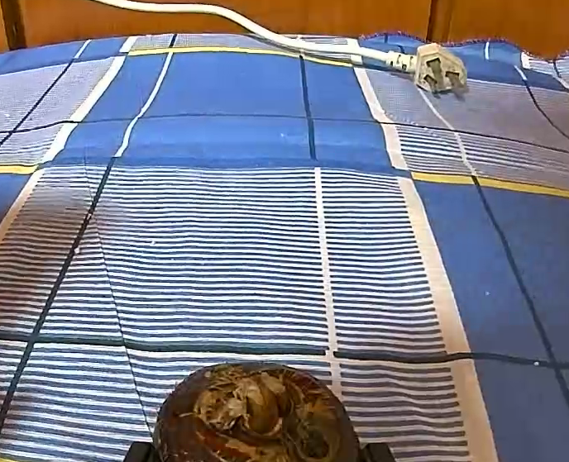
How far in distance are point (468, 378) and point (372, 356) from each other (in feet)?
0.100

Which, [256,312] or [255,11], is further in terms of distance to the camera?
[255,11]

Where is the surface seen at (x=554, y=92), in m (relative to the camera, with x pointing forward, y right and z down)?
(0.355, 0.213, -0.118)

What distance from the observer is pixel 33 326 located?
150 mm

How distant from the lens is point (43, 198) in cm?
20.9

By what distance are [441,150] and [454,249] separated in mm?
82

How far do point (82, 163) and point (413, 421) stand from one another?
19.0 cm

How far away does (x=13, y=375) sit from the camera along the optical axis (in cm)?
13.4

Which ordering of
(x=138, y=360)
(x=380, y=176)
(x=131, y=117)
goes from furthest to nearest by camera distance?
(x=131, y=117), (x=380, y=176), (x=138, y=360)

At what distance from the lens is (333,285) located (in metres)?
0.172

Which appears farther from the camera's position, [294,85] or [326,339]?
[294,85]

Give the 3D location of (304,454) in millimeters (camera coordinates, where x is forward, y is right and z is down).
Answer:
(98, 5, 46)

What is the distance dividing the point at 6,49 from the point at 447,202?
0.425 metres

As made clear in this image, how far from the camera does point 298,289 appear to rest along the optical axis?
16.9cm

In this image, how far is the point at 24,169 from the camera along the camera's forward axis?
0.230 metres

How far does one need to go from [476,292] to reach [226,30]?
1.037 feet

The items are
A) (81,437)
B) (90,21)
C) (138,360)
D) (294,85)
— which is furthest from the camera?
(90,21)

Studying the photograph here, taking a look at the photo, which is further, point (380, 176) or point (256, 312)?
point (380, 176)

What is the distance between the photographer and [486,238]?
0.652 feet

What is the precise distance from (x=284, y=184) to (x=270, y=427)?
13.6 cm

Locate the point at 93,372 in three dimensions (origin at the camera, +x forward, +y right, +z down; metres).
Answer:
(0.137, -0.056, 0.040)

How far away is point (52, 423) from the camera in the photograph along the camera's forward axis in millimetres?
121

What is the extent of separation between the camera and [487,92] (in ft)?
1.096
